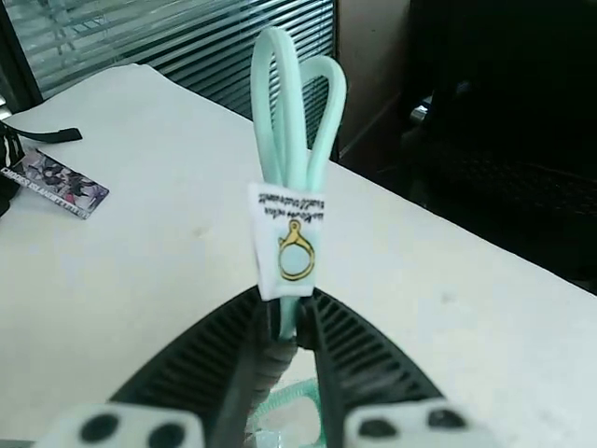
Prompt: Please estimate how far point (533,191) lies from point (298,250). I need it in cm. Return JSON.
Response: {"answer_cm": 75.7}

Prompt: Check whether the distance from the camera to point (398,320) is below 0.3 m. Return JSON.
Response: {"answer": false}

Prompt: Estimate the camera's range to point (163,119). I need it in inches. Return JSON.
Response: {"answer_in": 23.7}

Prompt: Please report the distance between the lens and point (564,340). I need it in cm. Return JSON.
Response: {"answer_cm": 42.7}

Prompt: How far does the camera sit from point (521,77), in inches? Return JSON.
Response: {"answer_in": 25.6}

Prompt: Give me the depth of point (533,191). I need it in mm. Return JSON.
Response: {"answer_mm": 759}

